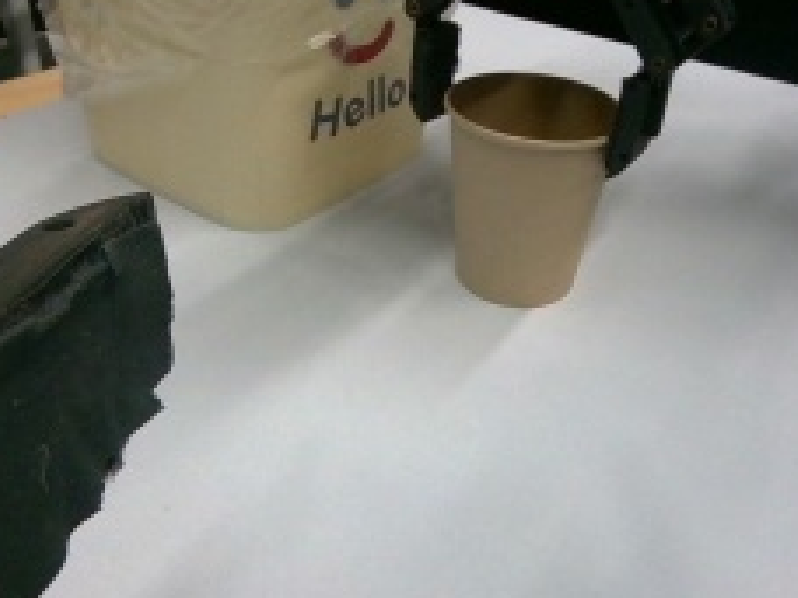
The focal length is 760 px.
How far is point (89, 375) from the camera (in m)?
0.074
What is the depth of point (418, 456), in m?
0.249
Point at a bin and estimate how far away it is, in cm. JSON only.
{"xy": [229, 29], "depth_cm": 30.6}
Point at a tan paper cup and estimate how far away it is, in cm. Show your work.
Location: (533, 120)
Endpoints: (532, 75), (532, 305)
Size in pixels = 305 - 75 = 230 px
Physical size ≈ 10.1 cm
Depth = focal length * physical size / size in pixels = 760 * 10.1 / 230 = 33.4 cm
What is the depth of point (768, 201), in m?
0.425
